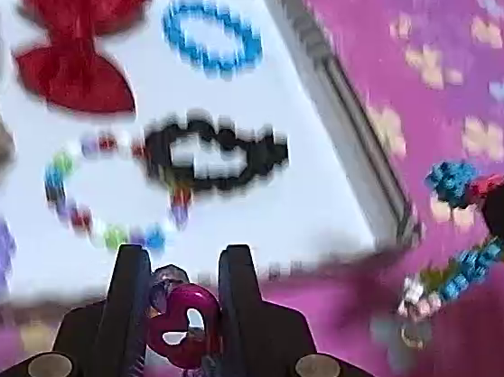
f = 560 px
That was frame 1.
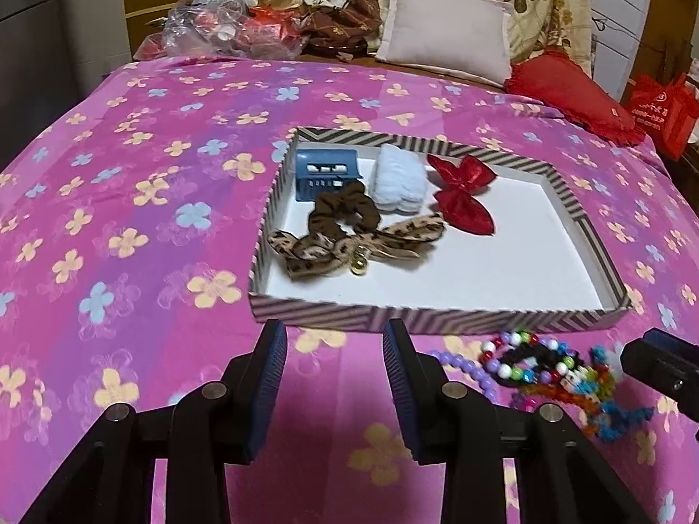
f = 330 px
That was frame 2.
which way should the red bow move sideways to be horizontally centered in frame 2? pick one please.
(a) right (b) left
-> b
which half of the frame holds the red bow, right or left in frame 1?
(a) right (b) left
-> b
